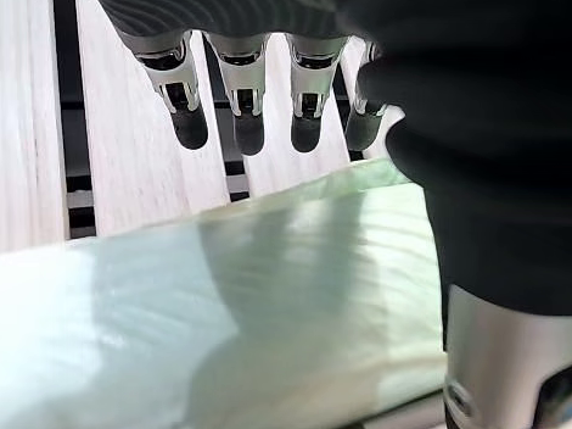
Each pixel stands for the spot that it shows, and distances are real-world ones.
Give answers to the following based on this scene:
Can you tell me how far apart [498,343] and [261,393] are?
0.247 feet

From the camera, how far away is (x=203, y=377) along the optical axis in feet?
0.38

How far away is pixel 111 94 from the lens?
17.9 centimetres

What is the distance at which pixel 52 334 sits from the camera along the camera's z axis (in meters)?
0.12

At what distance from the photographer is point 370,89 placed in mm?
61

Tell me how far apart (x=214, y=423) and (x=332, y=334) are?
45 mm

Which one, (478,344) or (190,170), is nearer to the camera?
(478,344)

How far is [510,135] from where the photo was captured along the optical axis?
0.150 ft

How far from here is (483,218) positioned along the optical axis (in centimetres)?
5.4

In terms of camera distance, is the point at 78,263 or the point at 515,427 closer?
the point at 515,427

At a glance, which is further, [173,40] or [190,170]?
[190,170]

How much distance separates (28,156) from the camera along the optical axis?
0.16m

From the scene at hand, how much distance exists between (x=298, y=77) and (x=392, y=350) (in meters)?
0.10

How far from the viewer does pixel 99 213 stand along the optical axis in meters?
0.16

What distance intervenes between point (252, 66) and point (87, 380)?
118mm

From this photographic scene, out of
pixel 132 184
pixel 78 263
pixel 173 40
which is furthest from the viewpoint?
pixel 132 184

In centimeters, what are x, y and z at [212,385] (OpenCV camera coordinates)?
(-2.3, 5.3, 11.5)

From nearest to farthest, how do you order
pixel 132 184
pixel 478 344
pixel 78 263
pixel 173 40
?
1. pixel 478 344
2. pixel 173 40
3. pixel 78 263
4. pixel 132 184

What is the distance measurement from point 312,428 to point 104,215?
0.12 m

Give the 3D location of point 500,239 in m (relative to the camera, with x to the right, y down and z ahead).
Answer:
(0.030, 0.004, 0.054)

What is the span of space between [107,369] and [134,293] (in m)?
0.03

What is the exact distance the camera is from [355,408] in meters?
0.12

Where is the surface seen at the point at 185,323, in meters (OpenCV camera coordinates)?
(-0.034, 0.037, 0.125)
